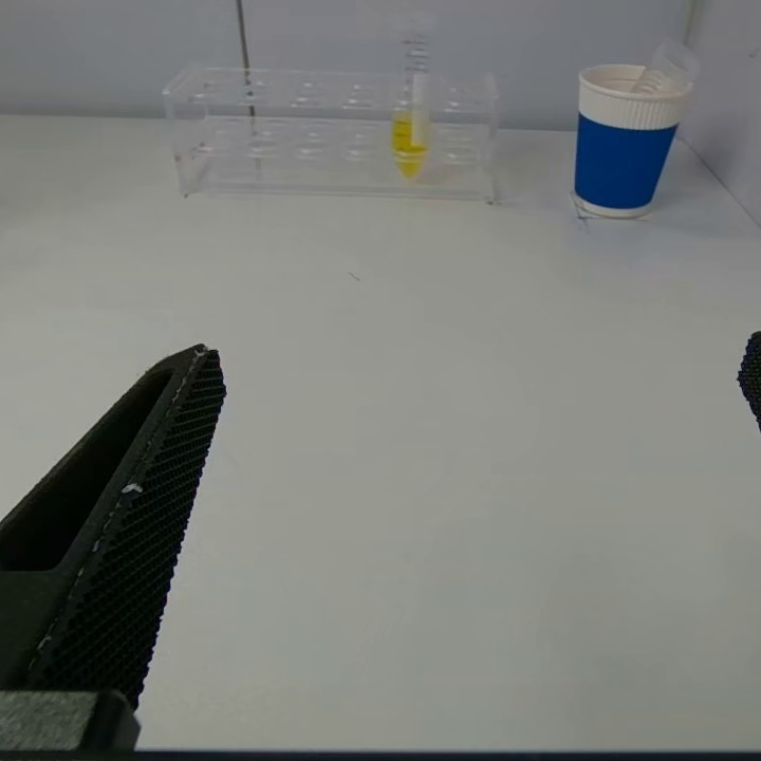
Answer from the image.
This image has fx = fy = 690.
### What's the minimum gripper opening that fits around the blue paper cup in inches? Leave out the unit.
2.5

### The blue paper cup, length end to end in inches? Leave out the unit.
4.4

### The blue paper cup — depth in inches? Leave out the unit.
17.9

